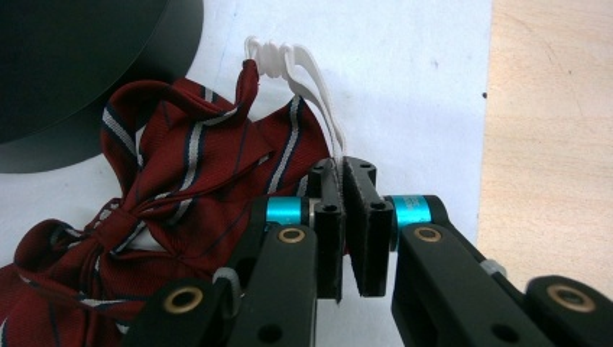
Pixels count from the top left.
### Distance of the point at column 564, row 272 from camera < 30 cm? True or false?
true

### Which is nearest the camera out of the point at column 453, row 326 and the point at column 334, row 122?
the point at column 453, row 326

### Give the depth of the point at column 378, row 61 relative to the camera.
about 14.9 cm

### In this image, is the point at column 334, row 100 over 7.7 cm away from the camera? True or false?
true

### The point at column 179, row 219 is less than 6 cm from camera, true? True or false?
false

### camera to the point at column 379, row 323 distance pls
about 11.8 cm

